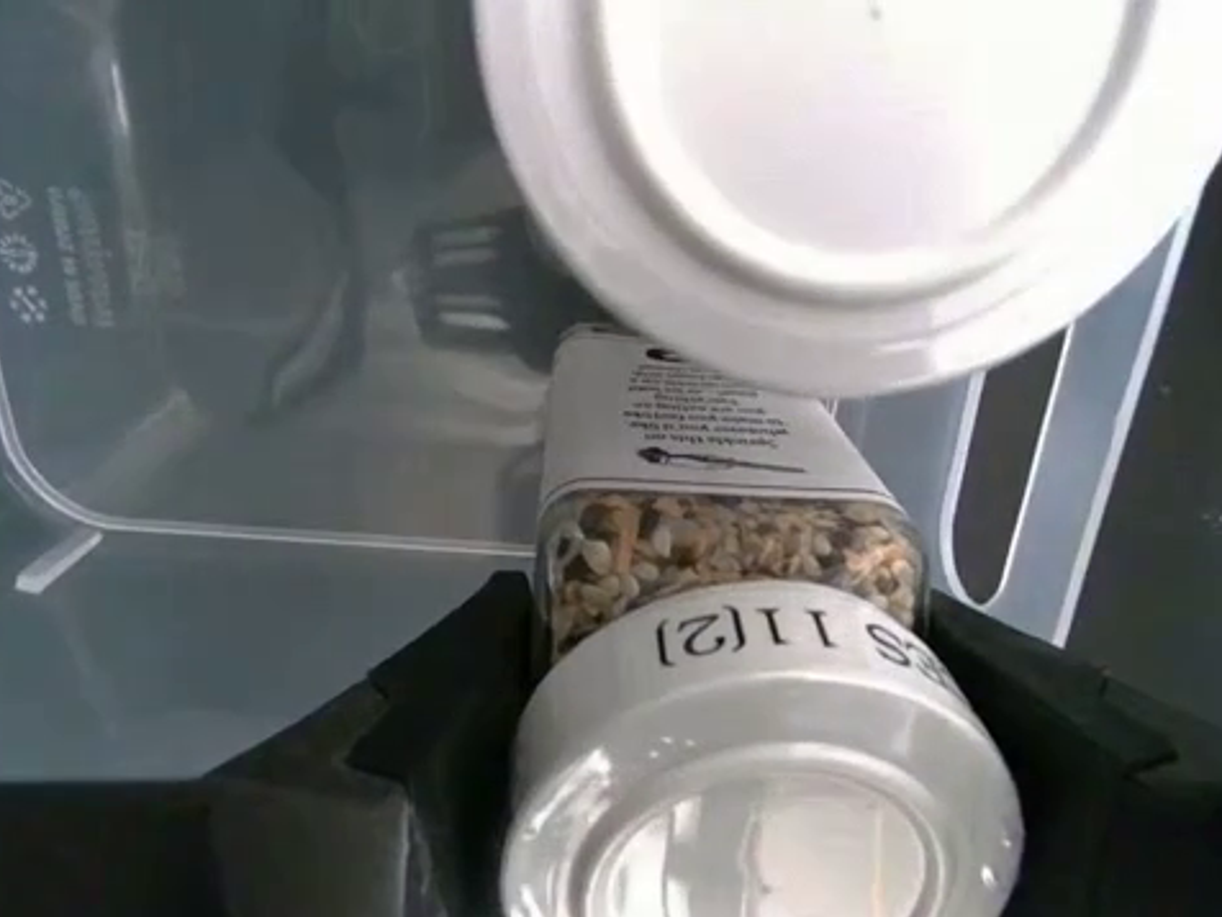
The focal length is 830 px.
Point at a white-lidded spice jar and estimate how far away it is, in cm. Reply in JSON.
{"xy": [763, 782], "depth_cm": 6.2}
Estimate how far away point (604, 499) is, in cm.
8.6
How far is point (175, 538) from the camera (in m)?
0.179
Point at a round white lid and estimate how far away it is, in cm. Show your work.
Position in the image: (851, 183)
Opposite edges: (527, 196), (1192, 196)
Apparent span = 1192 - 527 = 665 px
True span ≈ 3.7 cm
Depth = focal length · true span / apparent span = 830 · 3.7 / 665 = 4.6 cm
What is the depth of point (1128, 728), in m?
0.065
